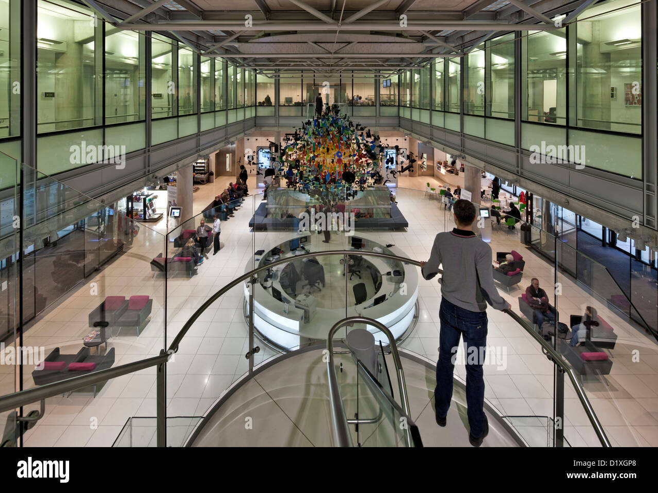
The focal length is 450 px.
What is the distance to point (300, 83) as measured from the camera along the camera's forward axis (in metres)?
36.1

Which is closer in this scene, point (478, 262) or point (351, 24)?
point (478, 262)

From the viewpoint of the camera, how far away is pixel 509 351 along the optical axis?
983 cm

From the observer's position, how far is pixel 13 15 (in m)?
7.44

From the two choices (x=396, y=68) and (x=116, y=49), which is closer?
(x=116, y=49)

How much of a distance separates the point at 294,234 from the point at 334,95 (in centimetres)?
2825

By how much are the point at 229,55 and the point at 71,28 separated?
30.0ft

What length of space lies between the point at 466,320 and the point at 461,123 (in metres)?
17.3

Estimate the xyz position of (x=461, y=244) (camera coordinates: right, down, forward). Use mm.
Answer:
(1123, -15, 3807)

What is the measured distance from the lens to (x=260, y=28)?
40.2 ft

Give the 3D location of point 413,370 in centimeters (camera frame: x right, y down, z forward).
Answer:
(120, 177, 637)

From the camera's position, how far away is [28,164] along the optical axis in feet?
25.6

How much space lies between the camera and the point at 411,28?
1101 centimetres

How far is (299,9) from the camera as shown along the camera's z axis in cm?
1371

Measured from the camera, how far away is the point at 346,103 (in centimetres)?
3673

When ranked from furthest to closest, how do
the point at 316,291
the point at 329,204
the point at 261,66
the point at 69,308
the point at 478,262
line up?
the point at 261,66 → the point at 329,204 → the point at 316,291 → the point at 69,308 → the point at 478,262

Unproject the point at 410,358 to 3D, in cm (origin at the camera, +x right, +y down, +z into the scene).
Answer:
(126, 174, 692)

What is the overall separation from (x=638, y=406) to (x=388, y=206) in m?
9.48

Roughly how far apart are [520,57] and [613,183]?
22.2 ft

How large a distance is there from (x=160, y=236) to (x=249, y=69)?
27.2 m

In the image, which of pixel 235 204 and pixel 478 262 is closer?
pixel 478 262

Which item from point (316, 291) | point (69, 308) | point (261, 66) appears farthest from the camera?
point (261, 66)

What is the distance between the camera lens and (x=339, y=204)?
12666 millimetres
